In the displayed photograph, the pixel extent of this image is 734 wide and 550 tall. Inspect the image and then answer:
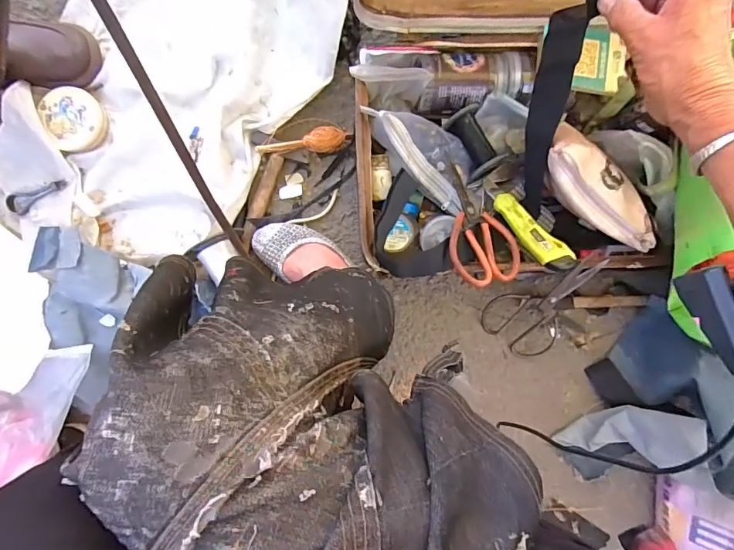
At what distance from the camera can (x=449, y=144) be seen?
2.185ft

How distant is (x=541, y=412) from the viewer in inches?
27.74

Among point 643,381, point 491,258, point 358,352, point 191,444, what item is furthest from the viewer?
point 643,381

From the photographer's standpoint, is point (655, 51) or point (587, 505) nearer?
point (655, 51)

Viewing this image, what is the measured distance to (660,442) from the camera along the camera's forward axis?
0.625 metres

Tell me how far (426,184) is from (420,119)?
0.103 metres

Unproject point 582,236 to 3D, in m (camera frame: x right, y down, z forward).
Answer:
(0.340, -0.060, 0.691)

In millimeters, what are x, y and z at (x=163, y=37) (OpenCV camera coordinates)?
(-341, -398, 732)

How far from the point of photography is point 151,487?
224 millimetres

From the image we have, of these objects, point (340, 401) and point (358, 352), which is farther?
point (358, 352)

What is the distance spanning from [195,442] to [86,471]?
59mm

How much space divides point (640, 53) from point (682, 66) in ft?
0.112

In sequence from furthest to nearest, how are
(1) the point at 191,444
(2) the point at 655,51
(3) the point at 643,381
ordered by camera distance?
(3) the point at 643,381, (2) the point at 655,51, (1) the point at 191,444

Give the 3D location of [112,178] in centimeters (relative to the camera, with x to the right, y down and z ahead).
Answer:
(-40.8, -15.4, 70.0)

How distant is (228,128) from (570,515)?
0.813m

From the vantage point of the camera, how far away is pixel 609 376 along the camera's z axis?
695mm

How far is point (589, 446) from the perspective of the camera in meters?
0.673

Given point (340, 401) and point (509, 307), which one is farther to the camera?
point (509, 307)

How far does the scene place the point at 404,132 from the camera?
0.607 metres

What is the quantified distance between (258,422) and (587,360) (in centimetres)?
61.4

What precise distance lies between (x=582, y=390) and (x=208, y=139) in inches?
28.55

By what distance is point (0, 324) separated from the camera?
0.644m

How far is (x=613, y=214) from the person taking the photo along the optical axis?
1.925 ft
